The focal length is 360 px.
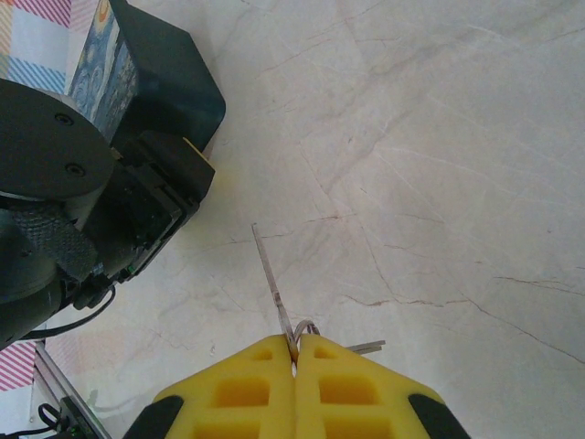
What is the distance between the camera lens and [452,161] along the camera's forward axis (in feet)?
0.545

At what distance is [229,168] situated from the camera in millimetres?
285

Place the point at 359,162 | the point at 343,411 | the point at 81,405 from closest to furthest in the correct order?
the point at 343,411, the point at 359,162, the point at 81,405

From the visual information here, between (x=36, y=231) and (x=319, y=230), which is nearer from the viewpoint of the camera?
(x=36, y=231)

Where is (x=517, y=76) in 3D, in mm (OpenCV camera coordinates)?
(96, -61, 149)

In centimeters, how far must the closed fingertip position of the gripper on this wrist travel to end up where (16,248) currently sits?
9.9

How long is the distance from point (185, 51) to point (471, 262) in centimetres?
27.4

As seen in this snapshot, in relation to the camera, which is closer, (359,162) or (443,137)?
(443,137)

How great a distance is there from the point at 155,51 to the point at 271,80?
9.0cm

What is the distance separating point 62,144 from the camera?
0.407 feet

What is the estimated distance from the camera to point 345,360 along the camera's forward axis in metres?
0.075

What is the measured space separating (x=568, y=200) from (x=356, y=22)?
0.146 m

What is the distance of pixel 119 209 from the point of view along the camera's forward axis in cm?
21.2

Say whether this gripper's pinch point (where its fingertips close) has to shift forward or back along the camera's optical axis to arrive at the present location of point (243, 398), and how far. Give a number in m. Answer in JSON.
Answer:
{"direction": "back", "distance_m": 0.021}

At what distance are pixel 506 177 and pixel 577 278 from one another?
4.6 centimetres

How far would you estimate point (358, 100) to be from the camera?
204 mm

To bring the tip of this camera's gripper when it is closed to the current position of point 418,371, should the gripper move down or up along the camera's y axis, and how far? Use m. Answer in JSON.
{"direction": "down", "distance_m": 0.038}

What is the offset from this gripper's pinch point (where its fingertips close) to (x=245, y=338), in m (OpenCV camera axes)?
(-0.033, 0.051, 0.170)

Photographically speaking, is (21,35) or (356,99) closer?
(356,99)

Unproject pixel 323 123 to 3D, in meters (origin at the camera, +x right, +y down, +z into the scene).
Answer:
(0.022, -0.060, 0.221)

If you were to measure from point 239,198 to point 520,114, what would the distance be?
186 millimetres

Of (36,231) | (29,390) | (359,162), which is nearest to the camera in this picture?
(36,231)

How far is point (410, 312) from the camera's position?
17.6 centimetres

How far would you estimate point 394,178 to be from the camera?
186 millimetres

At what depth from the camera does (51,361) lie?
614 millimetres

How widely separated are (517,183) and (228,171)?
0.200 meters

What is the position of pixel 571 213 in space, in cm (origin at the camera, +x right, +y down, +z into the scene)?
(10.7, -0.3, 13.5)
